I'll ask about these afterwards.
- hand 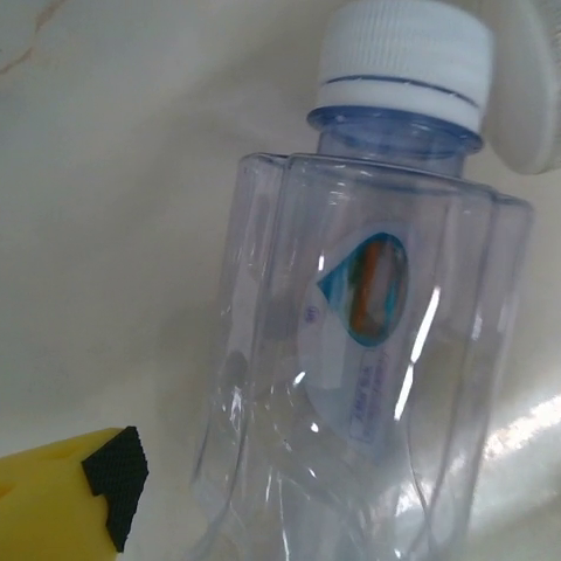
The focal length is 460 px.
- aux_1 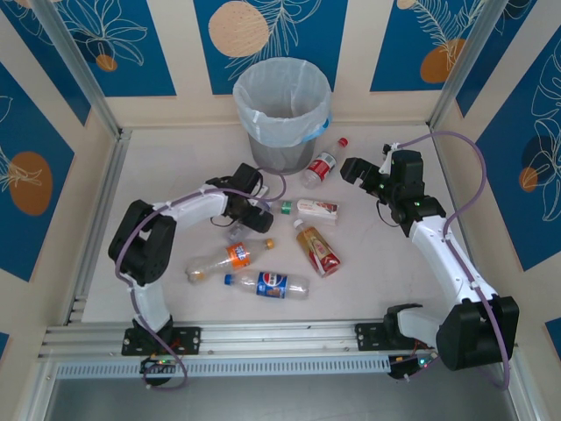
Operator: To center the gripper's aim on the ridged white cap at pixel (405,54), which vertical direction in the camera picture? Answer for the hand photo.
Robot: Up.
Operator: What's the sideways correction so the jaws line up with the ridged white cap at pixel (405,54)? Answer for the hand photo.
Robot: Right: 0.8 cm.
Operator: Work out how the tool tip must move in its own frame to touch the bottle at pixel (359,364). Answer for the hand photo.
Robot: Right: 0.1 cm, up: 0.2 cm, forward: 2.7 cm.
